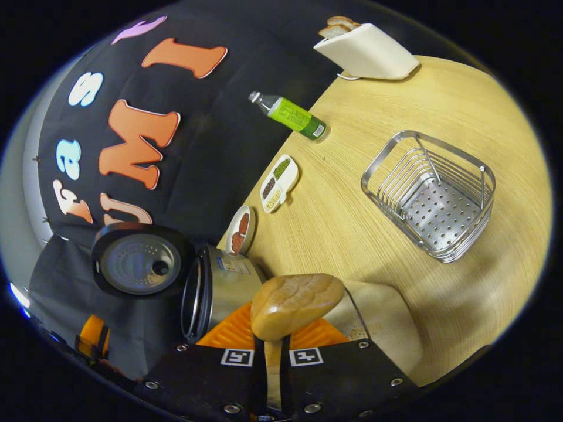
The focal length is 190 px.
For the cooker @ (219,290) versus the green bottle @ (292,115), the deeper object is the green bottle.
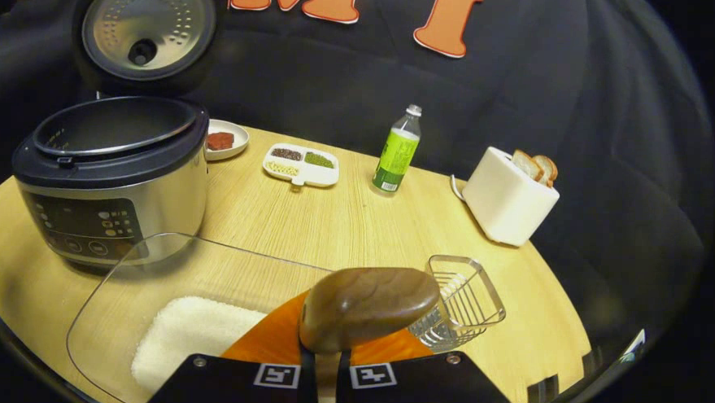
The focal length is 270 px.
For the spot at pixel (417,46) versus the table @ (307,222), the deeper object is the spot at pixel (417,46).
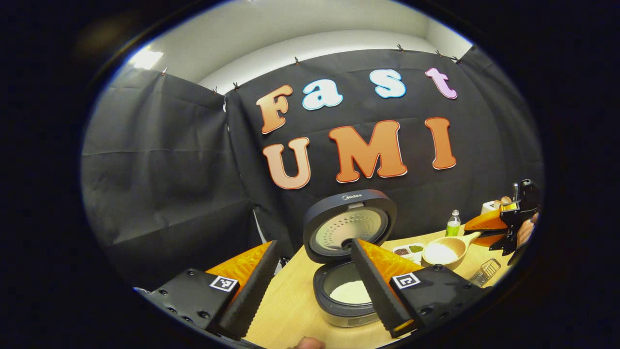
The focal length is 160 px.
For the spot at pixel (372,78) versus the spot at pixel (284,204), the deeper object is the spot at pixel (284,204).
